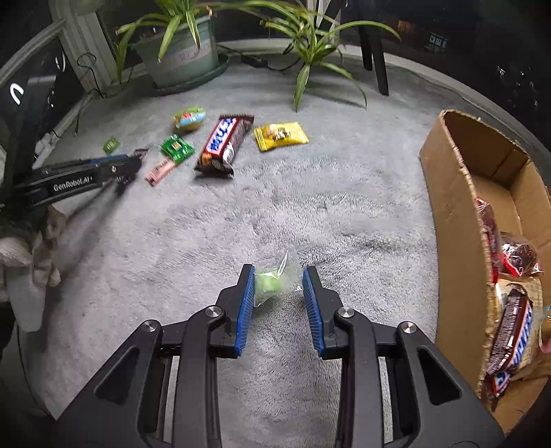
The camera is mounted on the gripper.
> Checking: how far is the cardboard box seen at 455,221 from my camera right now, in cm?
10.5 cm
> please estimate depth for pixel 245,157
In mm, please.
191 mm
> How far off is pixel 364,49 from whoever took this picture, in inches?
9.4 in
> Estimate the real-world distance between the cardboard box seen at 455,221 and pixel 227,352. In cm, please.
15.1 cm
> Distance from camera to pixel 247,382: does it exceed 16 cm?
nope
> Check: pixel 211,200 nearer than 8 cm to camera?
nope
